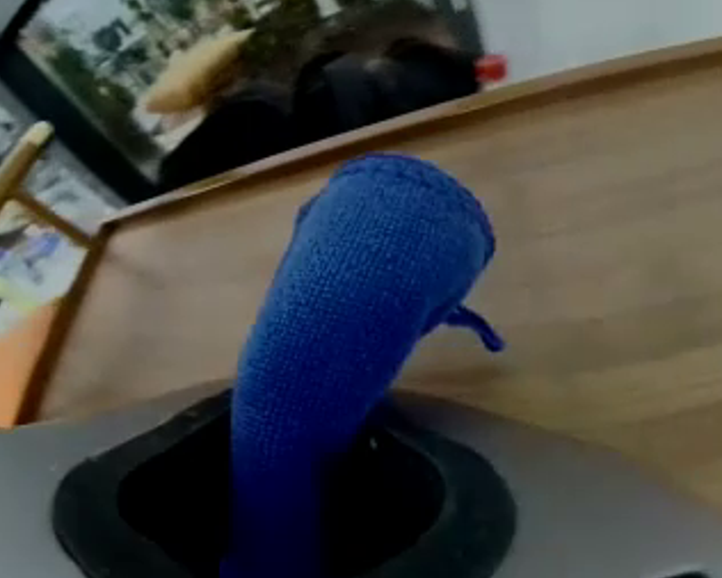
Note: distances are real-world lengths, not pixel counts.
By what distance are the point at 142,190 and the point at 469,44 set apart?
87.1 centimetres

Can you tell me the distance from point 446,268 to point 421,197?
0.01 metres

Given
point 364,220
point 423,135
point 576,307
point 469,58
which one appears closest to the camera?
point 364,220

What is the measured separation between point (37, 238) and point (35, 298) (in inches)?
10.62

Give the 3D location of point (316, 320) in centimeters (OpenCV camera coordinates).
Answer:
(-0.8, 0.6, 6.8)

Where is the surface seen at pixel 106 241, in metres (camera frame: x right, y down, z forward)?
(-0.285, -0.043, 0.321)

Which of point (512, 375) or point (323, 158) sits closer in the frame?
point (512, 375)

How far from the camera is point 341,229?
0.07m

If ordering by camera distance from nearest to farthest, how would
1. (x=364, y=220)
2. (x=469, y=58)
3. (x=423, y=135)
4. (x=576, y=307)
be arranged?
(x=364, y=220), (x=576, y=307), (x=423, y=135), (x=469, y=58)

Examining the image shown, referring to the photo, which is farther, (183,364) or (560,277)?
(183,364)

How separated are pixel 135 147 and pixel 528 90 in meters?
0.99

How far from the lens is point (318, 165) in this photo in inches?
9.09

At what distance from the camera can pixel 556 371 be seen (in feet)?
0.44

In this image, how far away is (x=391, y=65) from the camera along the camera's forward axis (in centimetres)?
41.8

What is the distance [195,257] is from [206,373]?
0.10 meters

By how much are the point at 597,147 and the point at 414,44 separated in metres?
0.38

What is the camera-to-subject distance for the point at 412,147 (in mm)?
207

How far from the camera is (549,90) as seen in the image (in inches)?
6.86

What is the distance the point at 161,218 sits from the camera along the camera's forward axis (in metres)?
0.29

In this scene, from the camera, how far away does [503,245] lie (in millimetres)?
163

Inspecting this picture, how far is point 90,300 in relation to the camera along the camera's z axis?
0.28m

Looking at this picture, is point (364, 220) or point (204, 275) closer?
point (364, 220)

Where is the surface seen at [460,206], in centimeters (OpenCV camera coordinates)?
(2.1, -1.7, 7.2)
